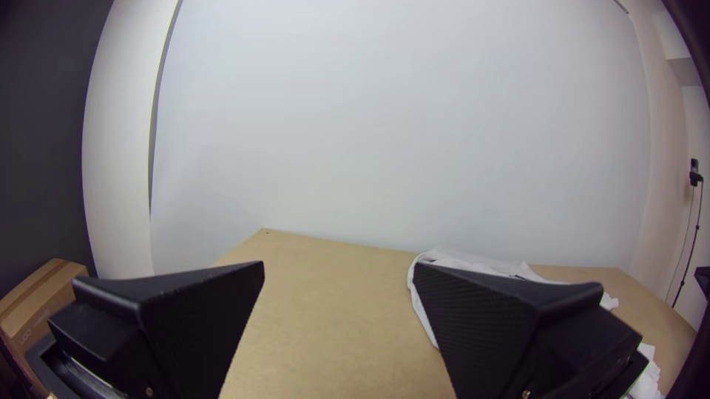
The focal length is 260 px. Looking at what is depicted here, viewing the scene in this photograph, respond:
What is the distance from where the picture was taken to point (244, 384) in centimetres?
17.8

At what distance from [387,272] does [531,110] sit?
0.536 metres

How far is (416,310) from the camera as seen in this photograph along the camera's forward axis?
0.328 meters

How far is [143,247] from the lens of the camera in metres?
0.676

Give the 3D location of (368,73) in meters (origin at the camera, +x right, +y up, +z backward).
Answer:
(0.065, 0.284, -0.509)

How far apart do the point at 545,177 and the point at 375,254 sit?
49.6 centimetres

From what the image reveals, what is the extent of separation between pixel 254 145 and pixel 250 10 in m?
0.378

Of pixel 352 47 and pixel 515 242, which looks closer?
pixel 352 47

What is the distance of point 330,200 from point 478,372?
20.56 inches

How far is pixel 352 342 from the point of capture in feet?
0.857

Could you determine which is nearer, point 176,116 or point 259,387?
point 259,387

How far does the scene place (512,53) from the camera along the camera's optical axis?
0.452m

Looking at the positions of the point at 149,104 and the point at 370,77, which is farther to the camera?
the point at 149,104

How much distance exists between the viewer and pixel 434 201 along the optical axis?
0.550m

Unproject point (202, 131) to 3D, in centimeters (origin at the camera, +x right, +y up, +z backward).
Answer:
(-35.1, 18.2, -57.4)

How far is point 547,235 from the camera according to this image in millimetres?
532

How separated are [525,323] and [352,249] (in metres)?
0.501

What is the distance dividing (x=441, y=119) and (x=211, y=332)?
1.863 feet

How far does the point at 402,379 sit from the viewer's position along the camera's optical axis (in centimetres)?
20.6

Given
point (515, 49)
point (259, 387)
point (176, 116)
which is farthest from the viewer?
point (176, 116)

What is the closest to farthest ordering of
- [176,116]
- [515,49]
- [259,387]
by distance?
[259,387]
[515,49]
[176,116]

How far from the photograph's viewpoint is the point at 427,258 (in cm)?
48.7

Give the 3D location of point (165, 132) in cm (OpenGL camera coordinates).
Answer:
(-49.4, 20.0, -58.7)
